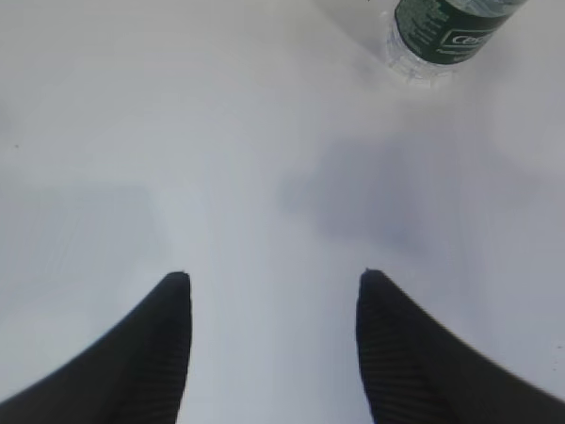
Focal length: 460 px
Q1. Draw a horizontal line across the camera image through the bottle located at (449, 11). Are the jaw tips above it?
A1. no

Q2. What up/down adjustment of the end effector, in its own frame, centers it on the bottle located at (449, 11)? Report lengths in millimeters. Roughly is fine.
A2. up 69

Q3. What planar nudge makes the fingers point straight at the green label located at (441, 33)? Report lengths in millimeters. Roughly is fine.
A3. right 98, up 57

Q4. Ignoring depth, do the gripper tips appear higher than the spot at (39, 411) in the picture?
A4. yes

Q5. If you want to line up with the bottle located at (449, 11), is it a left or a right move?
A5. right

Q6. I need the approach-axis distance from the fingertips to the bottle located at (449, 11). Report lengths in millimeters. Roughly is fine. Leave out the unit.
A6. 169

